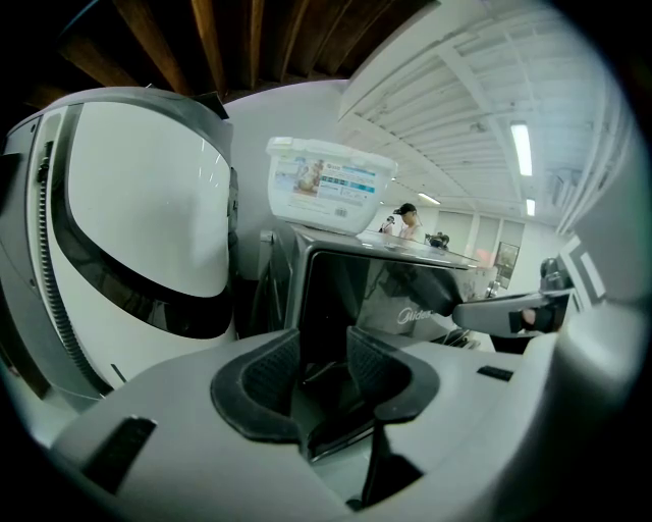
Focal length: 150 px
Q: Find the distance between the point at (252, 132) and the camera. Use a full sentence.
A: From the viewpoint of this photo, the point at (252, 132) is 1013 mm away.
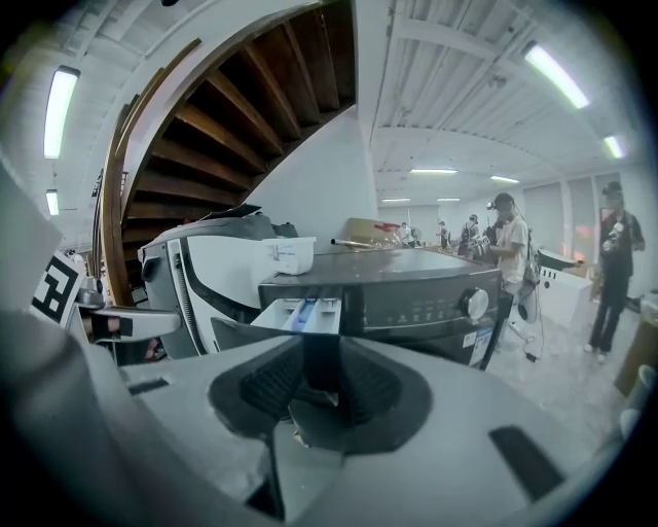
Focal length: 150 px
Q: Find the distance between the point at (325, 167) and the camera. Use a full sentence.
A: From the viewpoint of this photo, the point at (325, 167) is 1559 mm away.
